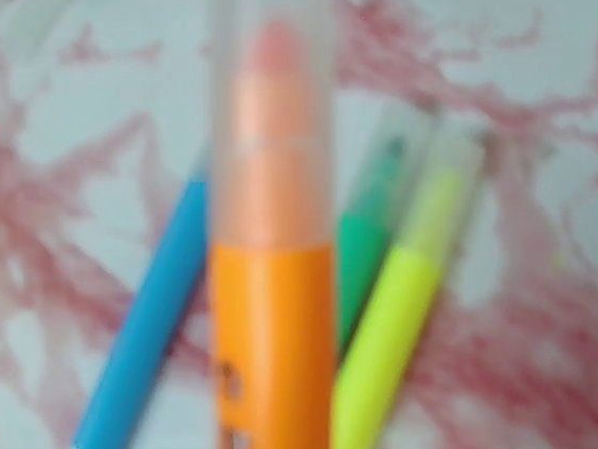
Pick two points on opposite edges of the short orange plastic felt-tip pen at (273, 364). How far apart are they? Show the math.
Actual span ≈ 1.4 cm
Endpoints: (215, 365), (333, 364)
Span in pixels = √((333 - 215)² + (365 - 364)²) = 118 px
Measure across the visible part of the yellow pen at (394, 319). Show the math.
Actual span ≈ 1.6 cm
Endpoints: (367, 308), (422, 331)
Span in pixels = √((422 - 367)² + (331 - 308)²) = 60 px
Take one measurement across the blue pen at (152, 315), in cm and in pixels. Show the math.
Actual span ≈ 1.6 cm
Endpoints: (131, 306), (179, 327)
Span in pixels = √((179 - 131)² + (327 - 306)²) = 52 px
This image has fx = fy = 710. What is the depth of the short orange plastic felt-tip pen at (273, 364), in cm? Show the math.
Distance = focal length · actual span / span in pixels = 710 · 1.4 / 118 = 8.4 cm
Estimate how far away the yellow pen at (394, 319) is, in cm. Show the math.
Distance = focal length · actual span / span in pixels = 710 · 1.6 / 60 = 18.9 cm
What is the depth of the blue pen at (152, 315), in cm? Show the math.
Distance = focal length · actual span / span in pixels = 710 · 1.6 / 52 = 21.8 cm
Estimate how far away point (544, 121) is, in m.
0.19
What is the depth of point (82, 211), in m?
0.25
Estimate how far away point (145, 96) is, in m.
0.25
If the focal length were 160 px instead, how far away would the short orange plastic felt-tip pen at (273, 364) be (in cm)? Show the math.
Distance = focal length · actual span / span in pixels = 160 · 1.4 / 118 = 1.9 cm
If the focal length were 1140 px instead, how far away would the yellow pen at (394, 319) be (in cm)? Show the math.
Distance = focal length · actual span / span in pixels = 1140 · 1.6 / 60 = 30.4 cm
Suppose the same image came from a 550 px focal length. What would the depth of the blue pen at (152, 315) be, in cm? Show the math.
Distance = focal length · actual span / span in pixels = 550 · 1.6 / 52 = 16.9 cm
